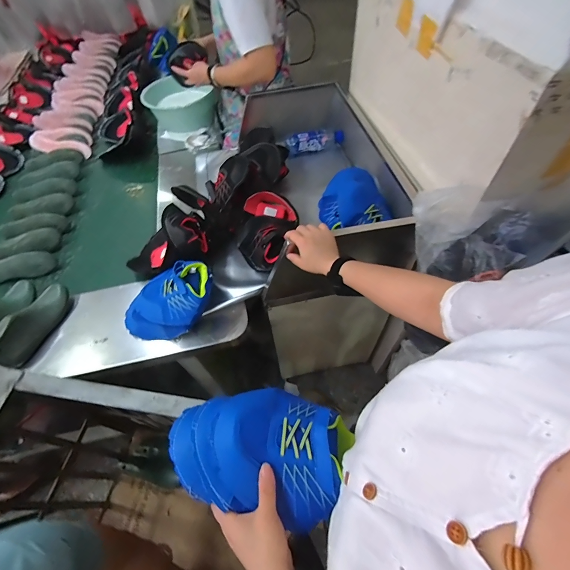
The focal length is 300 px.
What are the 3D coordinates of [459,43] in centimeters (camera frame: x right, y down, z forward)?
(29.9, -41.3, 51.6)

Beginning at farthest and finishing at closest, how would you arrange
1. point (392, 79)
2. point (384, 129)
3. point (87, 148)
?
point (87, 148) → point (384, 129) → point (392, 79)

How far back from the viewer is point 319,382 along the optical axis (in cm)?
137.6

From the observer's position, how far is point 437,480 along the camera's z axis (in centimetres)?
22.2

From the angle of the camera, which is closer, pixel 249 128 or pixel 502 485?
pixel 502 485

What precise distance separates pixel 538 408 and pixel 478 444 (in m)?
0.046

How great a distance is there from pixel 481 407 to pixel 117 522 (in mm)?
1203

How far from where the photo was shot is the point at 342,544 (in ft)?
0.830

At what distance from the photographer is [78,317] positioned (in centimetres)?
80.2

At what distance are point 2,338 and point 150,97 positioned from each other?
1.048 meters

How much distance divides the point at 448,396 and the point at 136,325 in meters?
0.707

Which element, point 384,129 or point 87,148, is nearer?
point 384,129

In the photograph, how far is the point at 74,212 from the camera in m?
1.111

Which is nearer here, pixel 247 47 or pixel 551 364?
pixel 551 364

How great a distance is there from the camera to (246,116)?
1087 mm

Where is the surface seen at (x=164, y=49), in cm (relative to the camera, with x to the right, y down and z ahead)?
(-60.4, -118.4, 152.0)

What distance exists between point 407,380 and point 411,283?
20.1 centimetres

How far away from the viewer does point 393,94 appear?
751 mm

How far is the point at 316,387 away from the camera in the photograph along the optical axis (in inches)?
53.84

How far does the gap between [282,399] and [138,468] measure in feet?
2.750

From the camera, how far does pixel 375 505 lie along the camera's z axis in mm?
248

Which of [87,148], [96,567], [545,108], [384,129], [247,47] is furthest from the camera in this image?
[87,148]

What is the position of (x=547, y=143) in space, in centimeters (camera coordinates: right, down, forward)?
(41.2, -22.1, 47.4)
